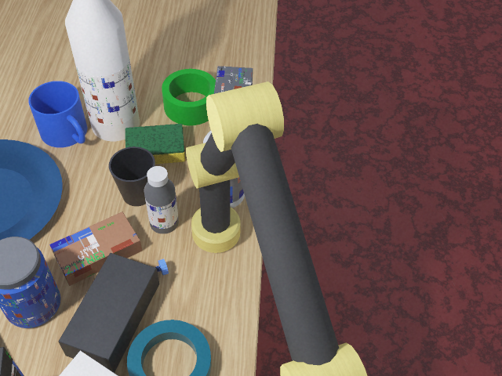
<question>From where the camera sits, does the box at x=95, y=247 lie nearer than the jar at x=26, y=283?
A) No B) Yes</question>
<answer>A) No</answer>
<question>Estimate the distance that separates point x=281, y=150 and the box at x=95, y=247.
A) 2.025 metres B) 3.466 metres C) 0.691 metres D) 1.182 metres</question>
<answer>D) 1.182 metres</answer>
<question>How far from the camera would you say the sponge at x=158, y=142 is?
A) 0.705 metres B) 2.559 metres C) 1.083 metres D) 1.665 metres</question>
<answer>C) 1.083 metres</answer>
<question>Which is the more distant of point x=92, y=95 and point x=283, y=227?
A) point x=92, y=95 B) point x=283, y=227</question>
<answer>A) point x=92, y=95</answer>
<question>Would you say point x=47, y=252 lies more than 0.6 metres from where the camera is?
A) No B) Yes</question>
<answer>B) Yes</answer>
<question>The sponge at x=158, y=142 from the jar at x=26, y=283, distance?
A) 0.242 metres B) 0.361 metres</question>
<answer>B) 0.361 metres</answer>
